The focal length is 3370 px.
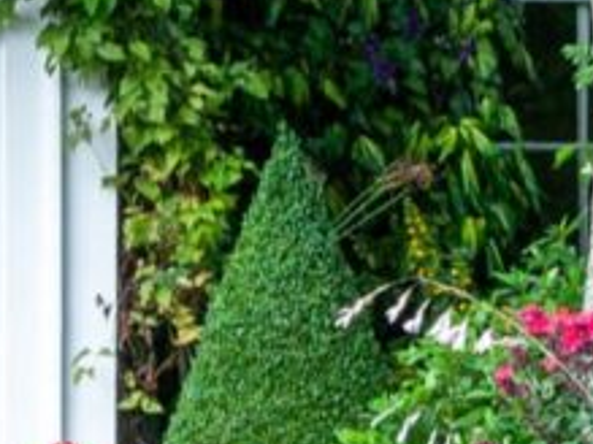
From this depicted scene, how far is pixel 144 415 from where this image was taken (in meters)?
8.53

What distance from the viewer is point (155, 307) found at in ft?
27.5

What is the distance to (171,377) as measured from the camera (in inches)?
336

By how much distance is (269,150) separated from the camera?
8.73 m

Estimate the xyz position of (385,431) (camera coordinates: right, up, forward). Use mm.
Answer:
(194, -464, 7566)

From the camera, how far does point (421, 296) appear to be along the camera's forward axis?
28.5ft

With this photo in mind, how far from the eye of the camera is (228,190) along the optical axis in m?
8.50

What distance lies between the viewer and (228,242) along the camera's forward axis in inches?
333

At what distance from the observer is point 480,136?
8650mm

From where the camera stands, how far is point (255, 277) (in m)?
7.99
